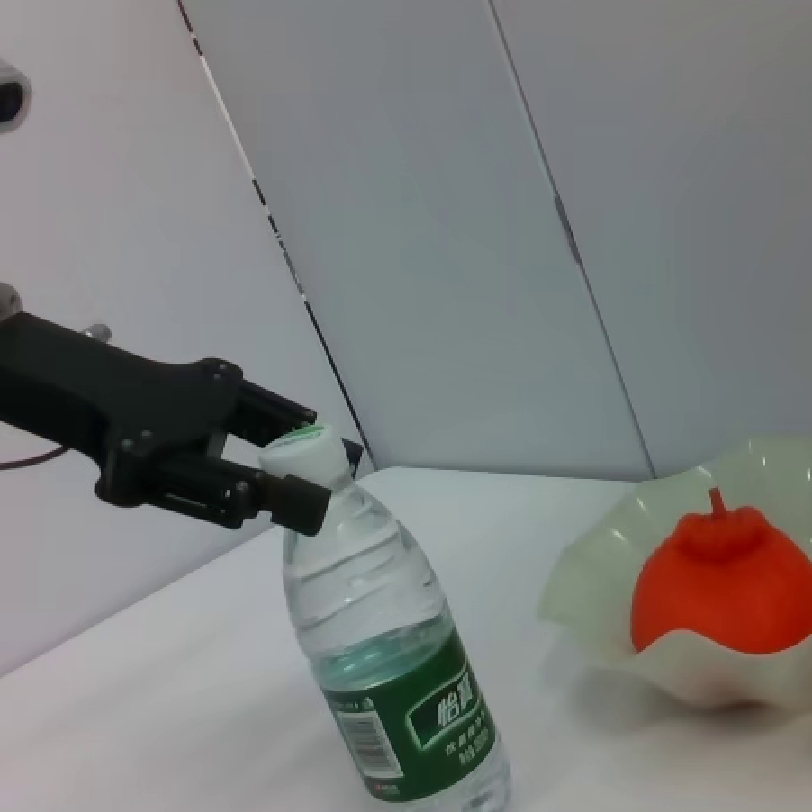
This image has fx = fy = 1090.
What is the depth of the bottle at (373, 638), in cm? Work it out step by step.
Actual size ≈ 5.9 cm
Opposite edges: (310, 665), (449, 608)
Size in the image = √((449 − 310)² + (665 − 608)²) = 150 px
Depth = focal length × actual size / size in the image = 1090 × 5.9 / 150 = 42.9 cm
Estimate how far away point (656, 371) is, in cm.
74.1
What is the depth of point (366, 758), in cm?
43.4
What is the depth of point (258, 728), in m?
0.63
